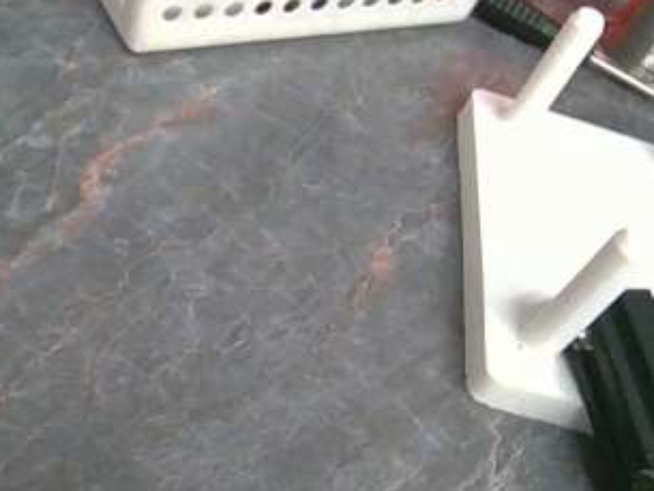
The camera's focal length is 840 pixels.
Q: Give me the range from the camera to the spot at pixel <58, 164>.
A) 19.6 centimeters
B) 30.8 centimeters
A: B
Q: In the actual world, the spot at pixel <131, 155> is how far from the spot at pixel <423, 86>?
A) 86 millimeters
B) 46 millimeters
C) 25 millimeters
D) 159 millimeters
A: D
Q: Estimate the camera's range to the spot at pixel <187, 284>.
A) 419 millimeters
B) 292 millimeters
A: B
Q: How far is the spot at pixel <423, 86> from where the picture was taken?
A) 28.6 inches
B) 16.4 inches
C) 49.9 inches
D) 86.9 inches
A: B
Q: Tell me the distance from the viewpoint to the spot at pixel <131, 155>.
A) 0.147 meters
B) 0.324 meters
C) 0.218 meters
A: B
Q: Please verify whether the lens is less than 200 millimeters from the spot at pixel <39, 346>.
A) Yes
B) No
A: B
